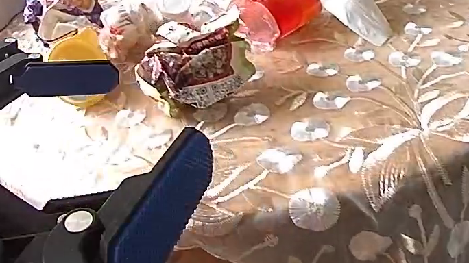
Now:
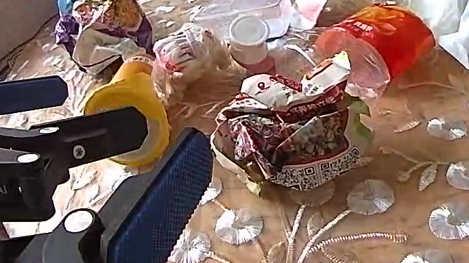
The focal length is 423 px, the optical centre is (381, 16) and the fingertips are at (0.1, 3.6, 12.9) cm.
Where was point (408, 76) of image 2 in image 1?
[300, 34]
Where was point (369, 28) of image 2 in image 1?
out of view
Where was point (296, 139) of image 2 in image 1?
[192, 65]
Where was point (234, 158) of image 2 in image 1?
[151, 82]
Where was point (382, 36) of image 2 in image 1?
[274, 0]
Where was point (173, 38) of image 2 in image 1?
[115, 8]
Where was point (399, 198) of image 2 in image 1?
[273, 115]
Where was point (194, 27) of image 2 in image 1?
[133, 1]
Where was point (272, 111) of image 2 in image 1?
[179, 48]
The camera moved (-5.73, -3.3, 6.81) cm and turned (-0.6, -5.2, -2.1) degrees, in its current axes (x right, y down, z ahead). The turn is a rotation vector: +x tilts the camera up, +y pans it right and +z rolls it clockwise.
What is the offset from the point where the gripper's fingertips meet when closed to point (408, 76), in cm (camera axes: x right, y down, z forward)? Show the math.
In image 1: (300, 34)
Lens distortion: small
Without the rotation = (300, 34) rotated by (0.6, 5.2, 2.1) degrees = (339, 27)
Shift in x = 339 − 408 = -69 px
Pixels from centre = 339 − 381 = -42 px
Depth = (focal length × move right − pixels from centre × move ahead) ÷ shift = (423 × (-5.73) − (-42) × 6.81) ÷ (-69) = (-2423.79 − (-286.02)) ÷ (-69) = -2137.77 ÷ (-69) = 31.0 cm
Right of the camera = (x − centre x) × depth ÷ focal length = (408 − 381) × 31.0 ÷ 423 = 2.0 cm
Down from the camera = (y − centre y) × depth ÷ focal length = (76 − 16) × 31.0 ÷ 423 = 4.4 cm
Offset = (right, down, depth) − fingertips = (2.0, 4.4, 31.0) − (0.1, 3.6, 12.9) = (1.9, 0.8, 18.1) cm
Between the fingers? no
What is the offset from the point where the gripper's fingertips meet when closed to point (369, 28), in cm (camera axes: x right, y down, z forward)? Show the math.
In image 1: out of view, so can't triangulate
Depth ≈ 28.7 cm
Right of the camera = (x − centre x) × depth ÷ focal length = (369 − 381) × 28.7 ÷ 423 = -0.8 cm
Down from the camera = (y − centre y) × depth ÷ focal length = (28 − 16) × 28.7 ÷ 423 = 0.8 cm
Offset = (right, down, depth) − fingertips = (-0.8, 0.8, 28.7) − (0.1, 3.6, 12.9) = (-0.9, -2.8, 15.8) cm
Between the fingers? no
